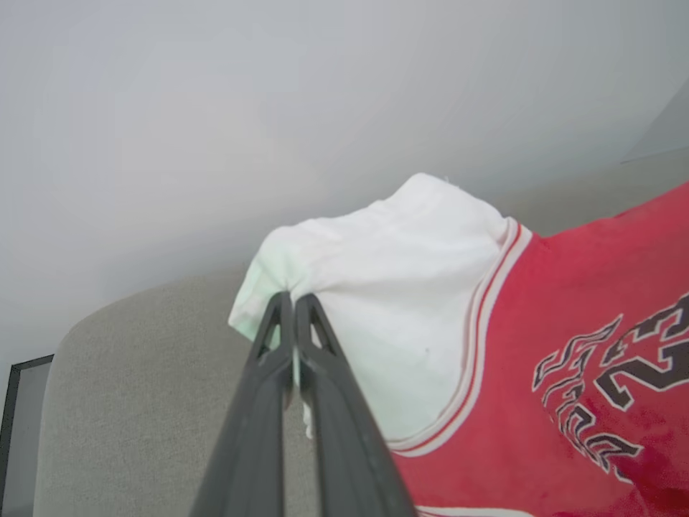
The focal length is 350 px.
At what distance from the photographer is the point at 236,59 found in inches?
13.90

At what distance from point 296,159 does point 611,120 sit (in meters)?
0.527

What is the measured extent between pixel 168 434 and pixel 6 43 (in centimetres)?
38.5

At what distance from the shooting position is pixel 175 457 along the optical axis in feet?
0.984

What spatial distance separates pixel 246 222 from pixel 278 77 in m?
0.216

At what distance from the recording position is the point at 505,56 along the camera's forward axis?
465mm

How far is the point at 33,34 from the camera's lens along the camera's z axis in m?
0.271

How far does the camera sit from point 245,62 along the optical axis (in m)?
0.359

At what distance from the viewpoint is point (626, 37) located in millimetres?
500

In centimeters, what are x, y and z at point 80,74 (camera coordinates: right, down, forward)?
(-25.3, -17.9, 30.8)

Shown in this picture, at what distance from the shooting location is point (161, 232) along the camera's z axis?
0.482 metres

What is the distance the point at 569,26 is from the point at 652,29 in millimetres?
145

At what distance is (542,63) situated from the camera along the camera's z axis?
0.492 m

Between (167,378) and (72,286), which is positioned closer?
(167,378)

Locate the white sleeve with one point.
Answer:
(392, 287)

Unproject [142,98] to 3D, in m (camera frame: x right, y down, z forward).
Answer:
(-0.210, -0.169, 0.346)
